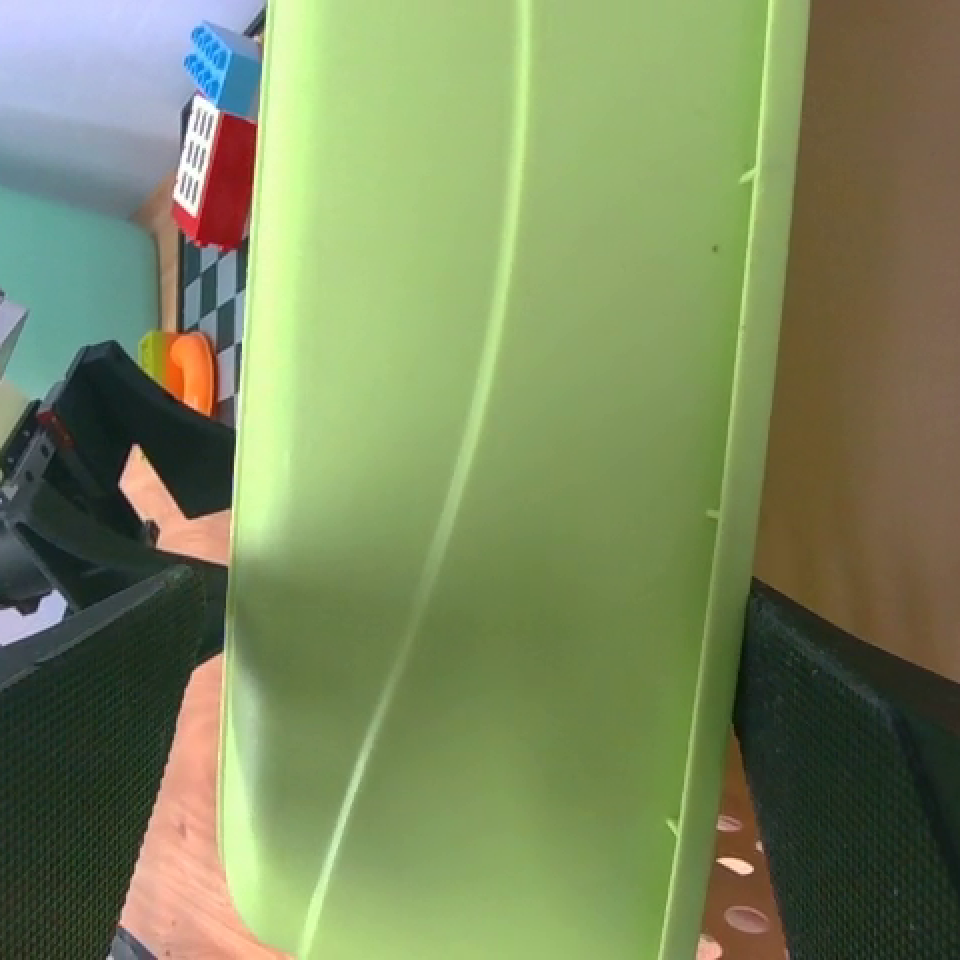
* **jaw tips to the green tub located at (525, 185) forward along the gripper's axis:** 3.2 cm
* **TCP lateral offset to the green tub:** right by 1.1 cm
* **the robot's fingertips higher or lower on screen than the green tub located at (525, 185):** lower
